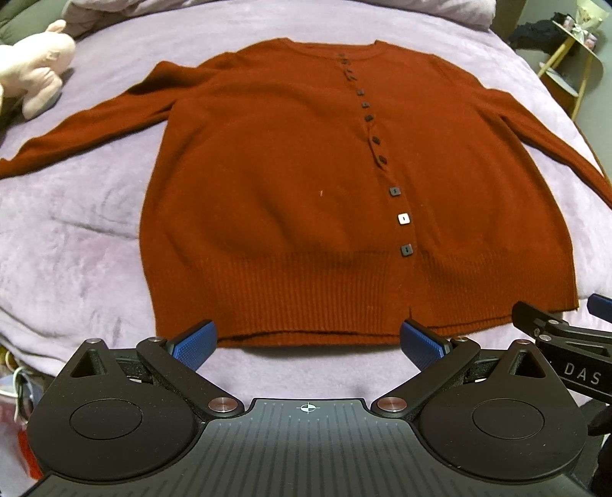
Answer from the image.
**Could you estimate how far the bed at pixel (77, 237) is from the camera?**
236 millimetres

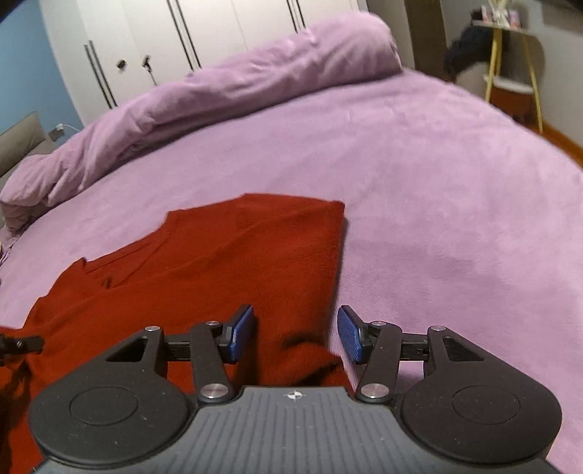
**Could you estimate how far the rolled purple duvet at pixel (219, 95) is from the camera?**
569 millimetres

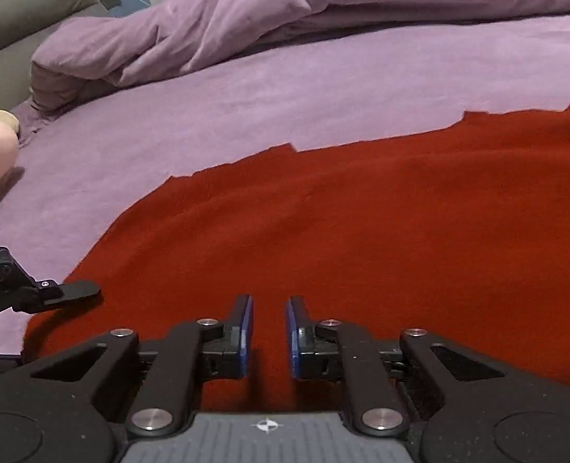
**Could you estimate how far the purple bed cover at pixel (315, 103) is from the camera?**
451 millimetres

